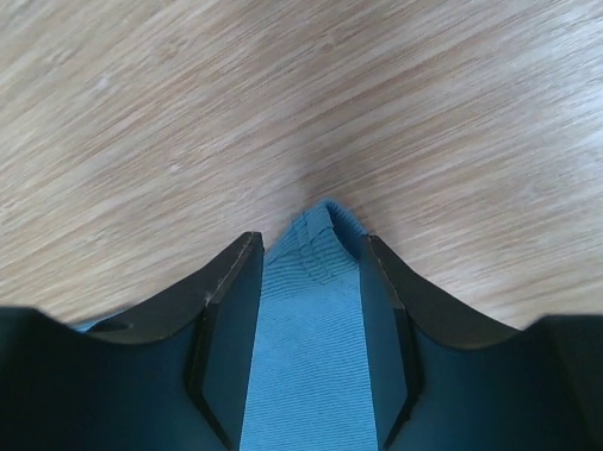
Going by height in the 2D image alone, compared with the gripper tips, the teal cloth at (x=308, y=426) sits lower.
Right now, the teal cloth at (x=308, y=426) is 10.3 centimetres from the gripper tips.
